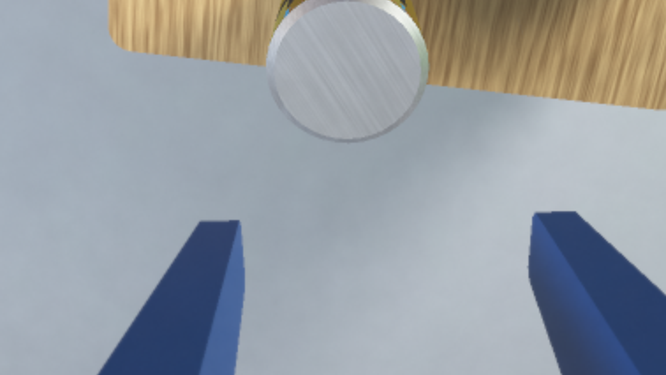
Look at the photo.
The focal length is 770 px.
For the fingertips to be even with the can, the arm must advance 7.7 inches.
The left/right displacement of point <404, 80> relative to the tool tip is 1.0 inches to the right.
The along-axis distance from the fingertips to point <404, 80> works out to 7.7 inches.
